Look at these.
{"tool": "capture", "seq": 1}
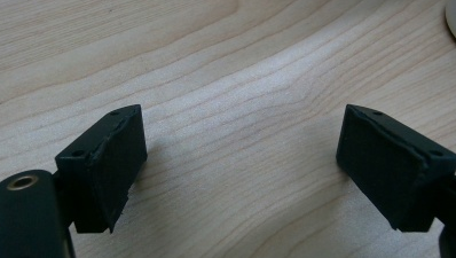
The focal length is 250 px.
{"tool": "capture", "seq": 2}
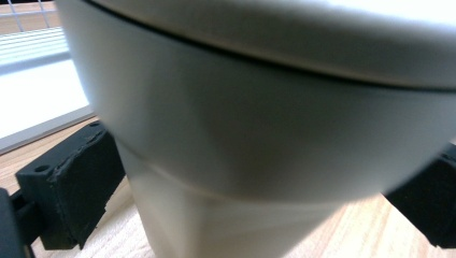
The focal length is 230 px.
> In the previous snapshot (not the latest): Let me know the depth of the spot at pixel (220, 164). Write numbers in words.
ten centimetres
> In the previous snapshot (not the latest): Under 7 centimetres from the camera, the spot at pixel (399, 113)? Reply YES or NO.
NO
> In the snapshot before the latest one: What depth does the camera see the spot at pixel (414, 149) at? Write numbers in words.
six centimetres
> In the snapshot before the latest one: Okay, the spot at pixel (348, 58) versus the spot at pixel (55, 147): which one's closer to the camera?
the spot at pixel (55, 147)
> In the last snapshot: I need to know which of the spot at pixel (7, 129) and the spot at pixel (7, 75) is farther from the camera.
the spot at pixel (7, 75)
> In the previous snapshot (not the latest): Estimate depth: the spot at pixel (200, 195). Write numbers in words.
ten centimetres
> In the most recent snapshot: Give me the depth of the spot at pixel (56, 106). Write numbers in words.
eighteen centimetres
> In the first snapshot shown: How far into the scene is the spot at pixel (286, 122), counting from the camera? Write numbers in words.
eleven centimetres
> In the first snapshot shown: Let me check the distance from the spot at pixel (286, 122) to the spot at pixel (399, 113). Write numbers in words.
five centimetres
